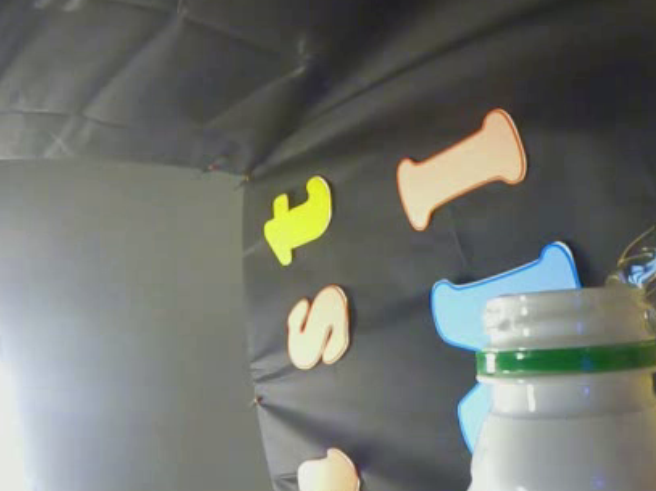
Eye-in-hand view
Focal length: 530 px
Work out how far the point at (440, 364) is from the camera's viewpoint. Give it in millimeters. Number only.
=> 945
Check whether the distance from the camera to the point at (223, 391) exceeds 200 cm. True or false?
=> False
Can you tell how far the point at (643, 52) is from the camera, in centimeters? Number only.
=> 76.9
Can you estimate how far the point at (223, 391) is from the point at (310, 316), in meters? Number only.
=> 0.489
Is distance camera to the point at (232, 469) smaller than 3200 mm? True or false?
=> True
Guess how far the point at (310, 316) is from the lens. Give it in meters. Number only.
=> 1.306
